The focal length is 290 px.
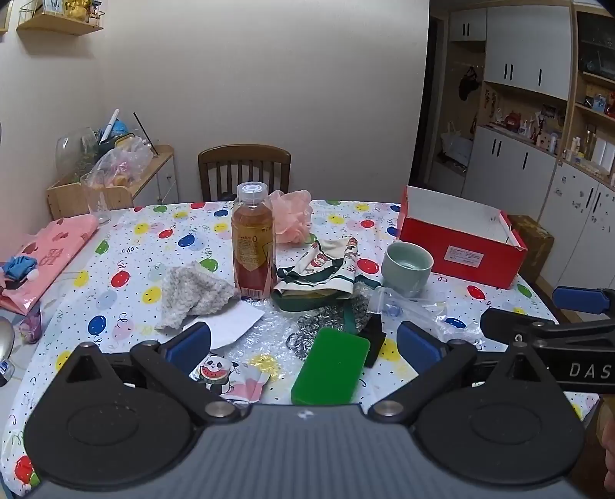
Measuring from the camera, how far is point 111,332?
14.77 inches

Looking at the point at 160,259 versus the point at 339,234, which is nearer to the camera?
the point at 160,259

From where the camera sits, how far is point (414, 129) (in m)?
1.396

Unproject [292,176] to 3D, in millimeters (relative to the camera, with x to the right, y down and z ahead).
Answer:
(-64, -405, 1435)

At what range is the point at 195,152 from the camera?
1.265 metres

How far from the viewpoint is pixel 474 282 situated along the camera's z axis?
534 mm

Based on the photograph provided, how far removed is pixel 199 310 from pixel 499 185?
258.5 cm

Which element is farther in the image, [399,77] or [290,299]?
[399,77]

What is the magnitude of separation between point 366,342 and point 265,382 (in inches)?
5.38

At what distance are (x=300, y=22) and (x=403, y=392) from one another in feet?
4.767

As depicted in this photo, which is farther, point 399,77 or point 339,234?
point 399,77

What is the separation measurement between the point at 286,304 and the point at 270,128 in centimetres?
110.1

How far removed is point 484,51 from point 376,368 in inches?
130.24

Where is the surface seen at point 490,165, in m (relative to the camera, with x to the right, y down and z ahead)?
(1.683, -0.816, 2.126)

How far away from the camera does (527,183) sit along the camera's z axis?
5.648 ft

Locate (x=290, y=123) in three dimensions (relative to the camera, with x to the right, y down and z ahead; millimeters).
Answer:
(-68, -634, 1283)

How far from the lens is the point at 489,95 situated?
2.019 metres

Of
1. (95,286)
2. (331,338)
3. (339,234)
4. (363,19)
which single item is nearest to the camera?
(331,338)

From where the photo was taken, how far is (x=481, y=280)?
526mm

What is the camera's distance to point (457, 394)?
57 millimetres

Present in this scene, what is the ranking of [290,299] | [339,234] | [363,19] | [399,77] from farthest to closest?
1. [399,77]
2. [363,19]
3. [339,234]
4. [290,299]

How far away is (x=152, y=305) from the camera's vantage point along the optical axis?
438 mm

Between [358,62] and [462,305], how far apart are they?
123.8cm
